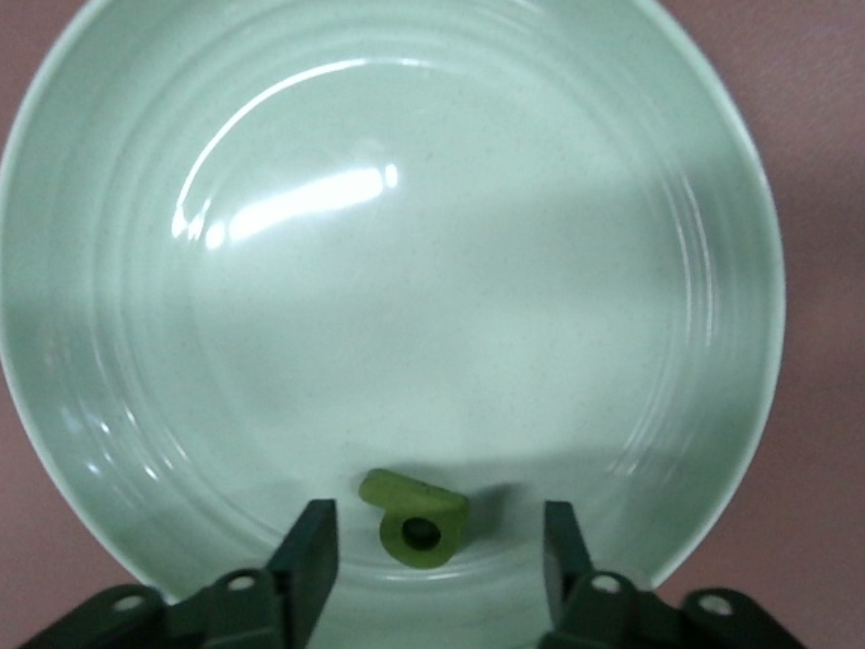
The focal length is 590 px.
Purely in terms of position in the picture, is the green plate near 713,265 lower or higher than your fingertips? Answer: higher
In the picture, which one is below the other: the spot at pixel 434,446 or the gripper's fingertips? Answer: the gripper's fingertips
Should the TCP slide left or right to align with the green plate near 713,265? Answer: right
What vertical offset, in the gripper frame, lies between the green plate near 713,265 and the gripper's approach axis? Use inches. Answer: 3.1 inches up
